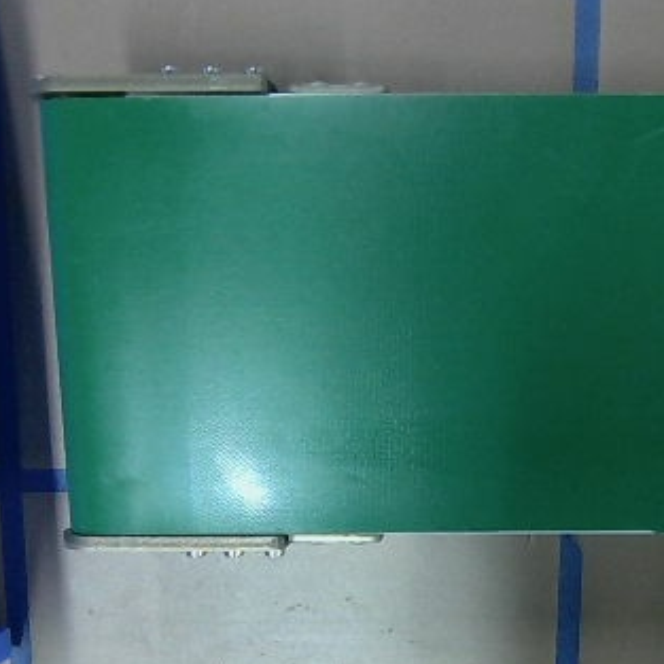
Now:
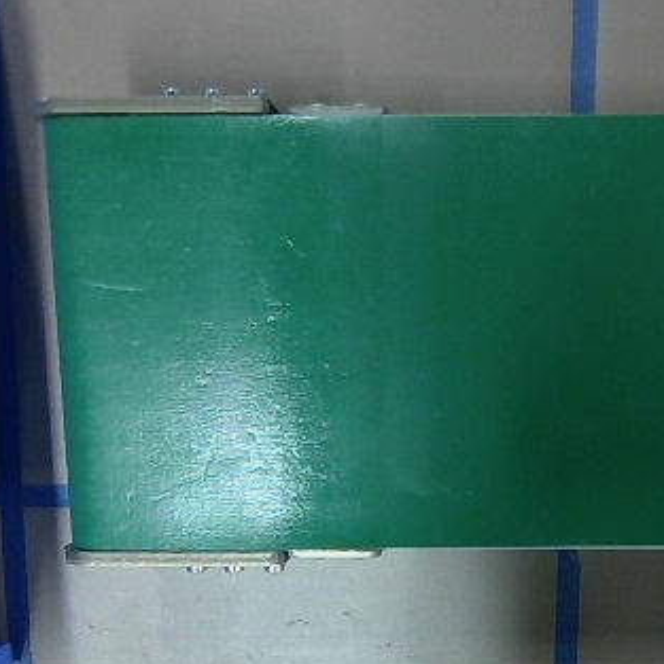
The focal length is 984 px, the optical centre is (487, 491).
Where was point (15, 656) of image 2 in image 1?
[15, 641]
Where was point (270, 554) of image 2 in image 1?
[271, 539]
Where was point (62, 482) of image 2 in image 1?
[61, 466]
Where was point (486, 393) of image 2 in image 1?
[489, 376]
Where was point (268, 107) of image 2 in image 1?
[267, 86]
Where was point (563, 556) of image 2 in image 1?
[565, 542]
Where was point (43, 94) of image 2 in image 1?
[39, 73]
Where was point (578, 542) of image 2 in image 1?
[581, 526]
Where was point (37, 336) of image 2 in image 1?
[35, 319]
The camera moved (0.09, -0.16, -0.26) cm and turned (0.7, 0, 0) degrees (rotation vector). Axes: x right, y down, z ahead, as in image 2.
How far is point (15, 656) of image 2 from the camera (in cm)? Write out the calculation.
Match in image 1: (15, 641)
Lens distortion: small
Corrected for the turn = (15, 641) rotated by (-0.7, 0, 0) degrees = (14, 653)
Shift in y = 653 - 656 = -3 px, too small to triangulate
Depth by eye ≈ 43.1 cm
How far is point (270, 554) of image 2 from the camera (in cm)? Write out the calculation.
Match in image 1: (271, 539)
Lens distortion: small
Corrected for the turn = (271, 539) rotated by (-0.7, 0, 0) degrees = (271, 551)
Shift in y = 551 - 554 = -3 px, too small to triangulate
Depth by eye ≈ 35.5 cm
